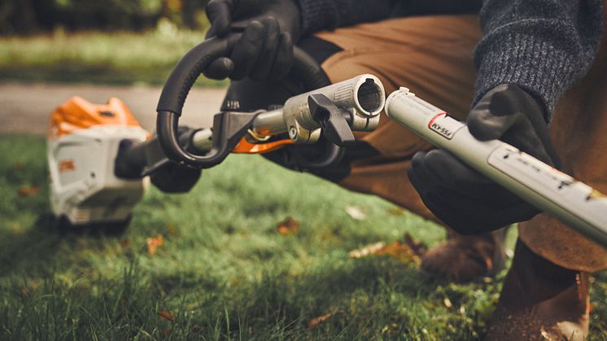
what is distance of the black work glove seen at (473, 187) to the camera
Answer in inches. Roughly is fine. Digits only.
32
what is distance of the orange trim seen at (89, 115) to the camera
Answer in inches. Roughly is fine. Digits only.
56
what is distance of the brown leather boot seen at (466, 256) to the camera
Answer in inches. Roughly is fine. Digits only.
51
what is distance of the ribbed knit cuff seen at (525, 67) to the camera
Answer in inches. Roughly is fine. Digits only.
34
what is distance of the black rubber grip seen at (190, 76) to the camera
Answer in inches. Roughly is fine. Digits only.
39
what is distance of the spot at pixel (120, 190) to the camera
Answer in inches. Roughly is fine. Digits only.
54
